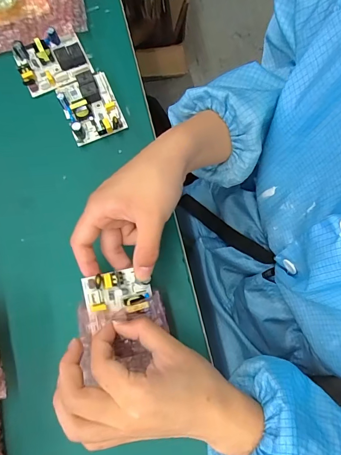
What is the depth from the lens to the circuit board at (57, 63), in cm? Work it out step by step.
Edge pixels: (17, 70), (81, 44)
Real size parallel to the image plane ≈ 8.2 cm
Size in the image = √((81 − 17)² + (70 − 44)²) = 69 px
Focal length ≈ 340 px
Depth = focal length × real size / size in the image = 340 × 8.2 / 69 = 40.4 cm
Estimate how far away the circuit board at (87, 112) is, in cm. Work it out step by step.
Edge pixels: (76, 74), (104, 137)
Real size parallel to the image plane ≈ 8.0 cm
Size in the image = √((104 − 76)² + (137 − 74)²) = 69 px
Depth = focal length × real size / size in the image = 340 × 8.0 / 69 = 39.4 cm
